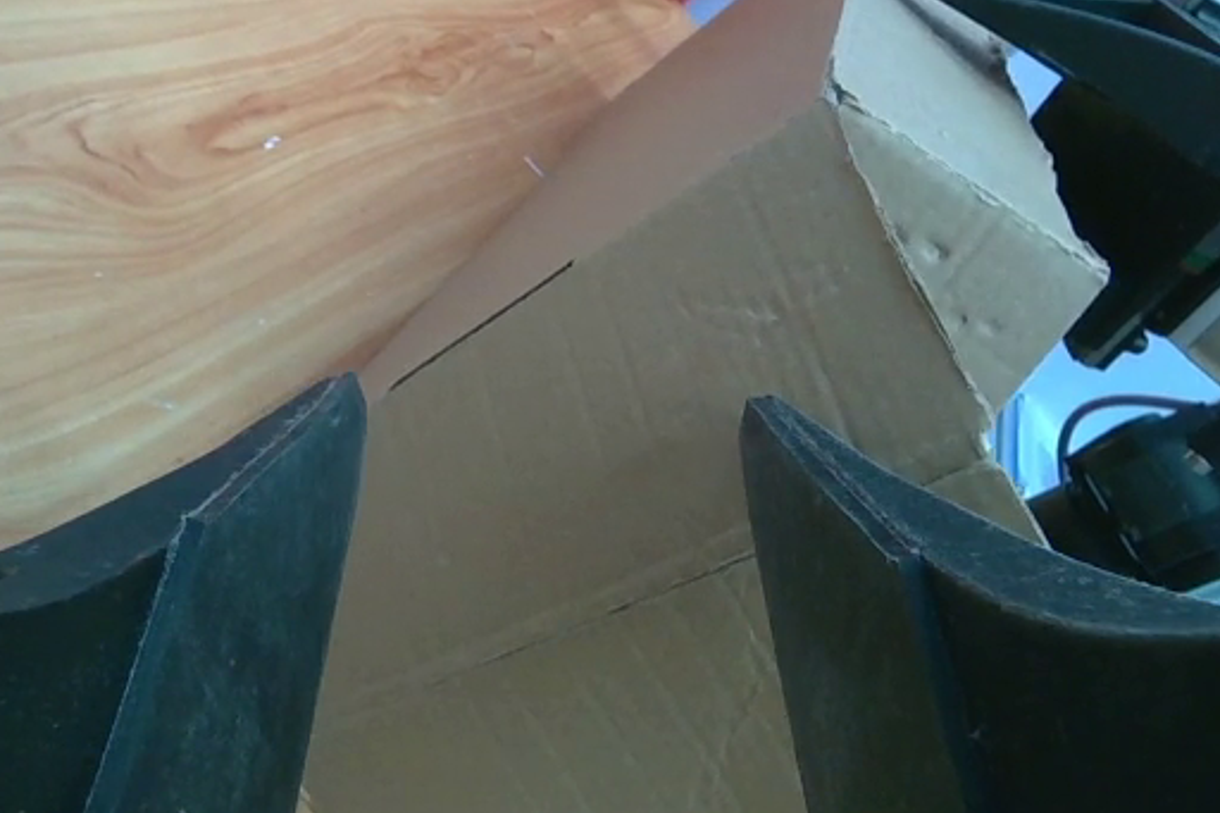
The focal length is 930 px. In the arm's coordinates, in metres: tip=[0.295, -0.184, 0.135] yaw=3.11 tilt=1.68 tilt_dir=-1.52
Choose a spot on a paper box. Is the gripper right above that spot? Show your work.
Paper box: at (730, 251)
Going straight down, the gripper lands at: (200, 674)
Gap right in the picture ≈ 0.014 m
Gap up in the picture ≈ 0.021 m
Picture right, in the arm's axes = (cos(yaw), sin(yaw)) = (cos(3.11), sin(3.11)) = (-1.000, 0.032)
Picture up, in the arm's axes = (-sin(yaw), cos(yaw)) = (-0.032, -1.000)
Move = gap right * picture right + gap up * picture up = 0.014 * (-1.000, 0.032) + 0.021 * (-0.032, -1.000) = (-0.015, -0.021) m
Target = tip + move = (0.295, -0.184) + (-0.015, -0.021) = (0.280, -0.205) m
Distance to move = sqrt((-0.015)^2 + (-0.021)^2) = 0.026 m
Lined up (within 0.02 m)? 0.026 >= 0.02, so no
